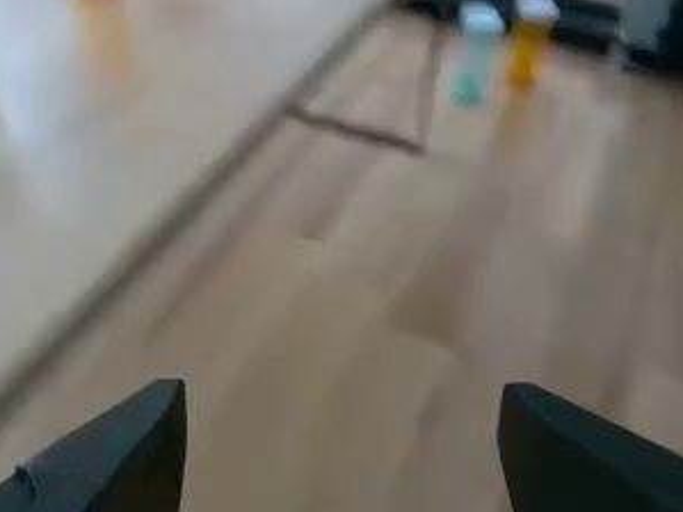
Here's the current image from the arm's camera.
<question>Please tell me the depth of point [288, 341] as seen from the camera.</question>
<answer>Around 37.1 centimetres</answer>
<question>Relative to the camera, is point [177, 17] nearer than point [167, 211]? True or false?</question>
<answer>False</answer>
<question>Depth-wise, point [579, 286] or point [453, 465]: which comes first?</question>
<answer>Point [453, 465]</answer>
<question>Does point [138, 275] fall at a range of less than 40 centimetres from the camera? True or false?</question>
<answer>True</answer>
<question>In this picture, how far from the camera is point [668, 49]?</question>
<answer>Around 60.7 centimetres</answer>
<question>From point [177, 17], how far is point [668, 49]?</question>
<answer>Around 44.5 centimetres</answer>
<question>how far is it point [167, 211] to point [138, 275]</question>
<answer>Around 2.1 centimetres</answer>
